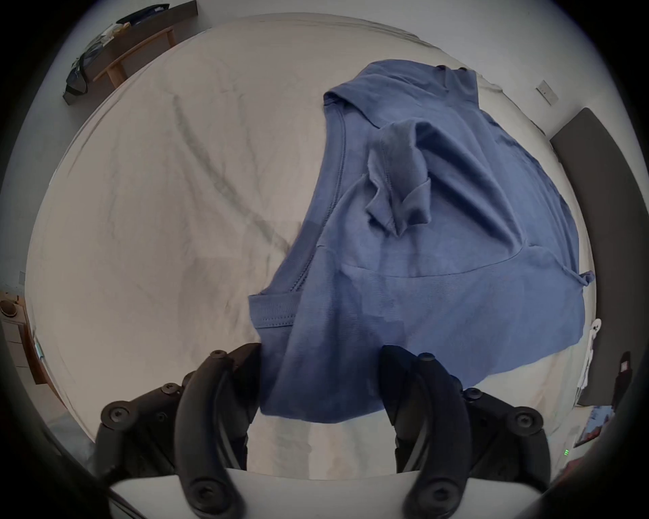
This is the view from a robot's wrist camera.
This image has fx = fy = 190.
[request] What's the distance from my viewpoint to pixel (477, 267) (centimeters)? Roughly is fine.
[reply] 15 cm.
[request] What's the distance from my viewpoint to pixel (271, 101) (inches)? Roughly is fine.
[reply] Approximately 6 in.
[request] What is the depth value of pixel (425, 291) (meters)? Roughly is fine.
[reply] Maybe 0.15 m.
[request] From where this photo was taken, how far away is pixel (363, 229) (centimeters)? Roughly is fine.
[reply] 15 cm, roughly.
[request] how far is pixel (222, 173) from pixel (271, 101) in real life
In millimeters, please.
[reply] It's about 108 mm.
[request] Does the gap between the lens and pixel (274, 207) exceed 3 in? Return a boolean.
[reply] true
